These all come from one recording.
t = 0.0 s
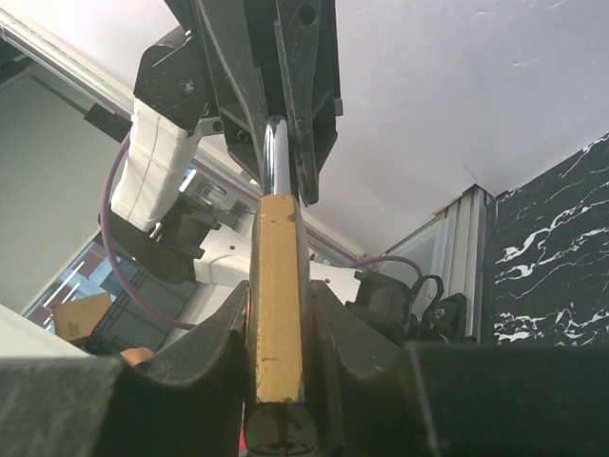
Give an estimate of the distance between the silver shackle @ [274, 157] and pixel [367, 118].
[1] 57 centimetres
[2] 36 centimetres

1

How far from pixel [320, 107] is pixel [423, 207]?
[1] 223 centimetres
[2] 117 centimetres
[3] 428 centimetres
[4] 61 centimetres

4

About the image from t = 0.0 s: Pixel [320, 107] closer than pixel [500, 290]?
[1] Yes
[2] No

1

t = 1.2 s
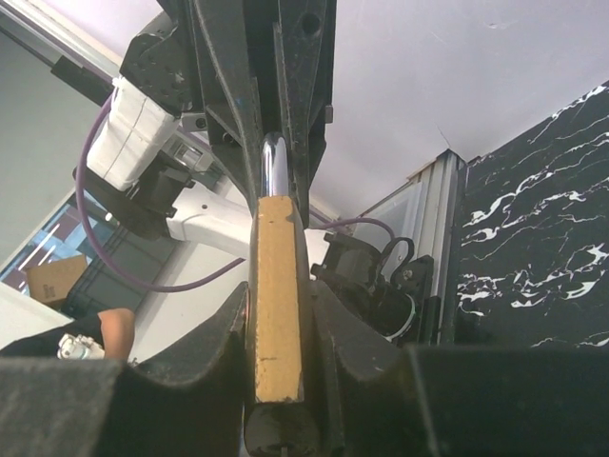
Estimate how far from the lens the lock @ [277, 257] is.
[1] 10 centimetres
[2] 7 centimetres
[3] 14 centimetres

1

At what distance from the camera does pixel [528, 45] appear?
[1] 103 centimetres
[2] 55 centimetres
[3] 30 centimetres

2

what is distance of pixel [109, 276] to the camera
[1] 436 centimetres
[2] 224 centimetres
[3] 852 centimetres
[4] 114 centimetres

2

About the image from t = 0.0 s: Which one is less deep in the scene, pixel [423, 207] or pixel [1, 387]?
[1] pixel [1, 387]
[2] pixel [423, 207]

1

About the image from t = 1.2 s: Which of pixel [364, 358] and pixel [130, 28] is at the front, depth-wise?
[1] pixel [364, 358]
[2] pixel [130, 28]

1

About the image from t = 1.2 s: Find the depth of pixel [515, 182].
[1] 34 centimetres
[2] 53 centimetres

2

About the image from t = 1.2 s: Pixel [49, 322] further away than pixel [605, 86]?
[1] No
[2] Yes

2

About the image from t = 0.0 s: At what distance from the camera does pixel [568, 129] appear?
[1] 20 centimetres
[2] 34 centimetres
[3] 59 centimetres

3

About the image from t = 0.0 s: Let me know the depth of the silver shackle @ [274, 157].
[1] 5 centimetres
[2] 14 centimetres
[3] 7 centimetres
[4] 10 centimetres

2

